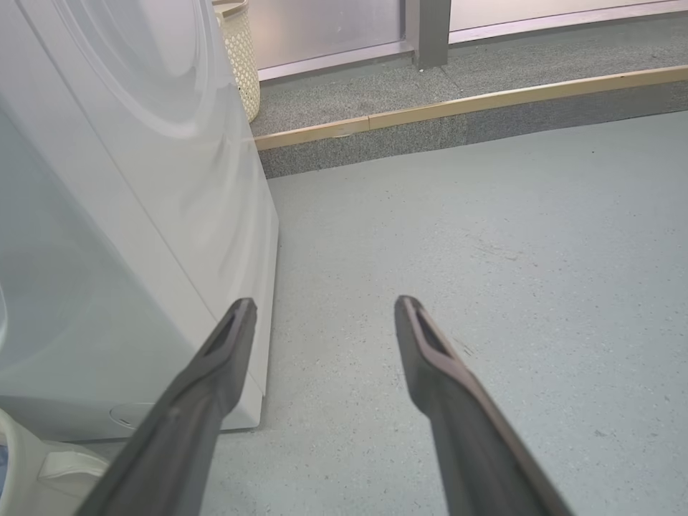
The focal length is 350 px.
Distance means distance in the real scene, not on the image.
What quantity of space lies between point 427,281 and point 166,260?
468mm

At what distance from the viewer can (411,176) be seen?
876mm

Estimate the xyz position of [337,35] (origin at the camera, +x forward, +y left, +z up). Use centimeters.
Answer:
(103.8, 1.8, 66.5)

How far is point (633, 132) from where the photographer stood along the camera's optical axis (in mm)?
884

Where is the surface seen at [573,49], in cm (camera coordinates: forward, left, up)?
(98.7, -64.3, 58.5)

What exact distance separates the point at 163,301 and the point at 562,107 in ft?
3.306

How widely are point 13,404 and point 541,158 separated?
1054mm

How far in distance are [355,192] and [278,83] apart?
0.464 meters

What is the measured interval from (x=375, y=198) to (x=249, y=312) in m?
0.752

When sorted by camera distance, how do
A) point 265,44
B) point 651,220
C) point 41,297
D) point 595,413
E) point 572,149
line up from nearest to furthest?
point 41,297
point 595,413
point 651,220
point 572,149
point 265,44

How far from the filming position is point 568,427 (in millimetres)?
450

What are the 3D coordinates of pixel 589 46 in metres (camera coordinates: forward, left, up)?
(0.986, -0.687, 0.591)

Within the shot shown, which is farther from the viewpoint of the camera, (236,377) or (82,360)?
(82,360)

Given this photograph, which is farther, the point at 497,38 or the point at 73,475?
the point at 497,38

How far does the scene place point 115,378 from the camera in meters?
0.334

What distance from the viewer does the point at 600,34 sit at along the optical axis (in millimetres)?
1044

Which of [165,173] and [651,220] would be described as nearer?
[165,173]

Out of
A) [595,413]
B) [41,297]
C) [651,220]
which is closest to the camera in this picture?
[41,297]

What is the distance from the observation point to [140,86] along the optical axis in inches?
10.70

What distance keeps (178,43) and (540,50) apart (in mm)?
1048

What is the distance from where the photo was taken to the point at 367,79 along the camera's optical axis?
101.7 centimetres

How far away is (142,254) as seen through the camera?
0.826 feet

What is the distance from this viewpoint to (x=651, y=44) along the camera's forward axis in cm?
95.3
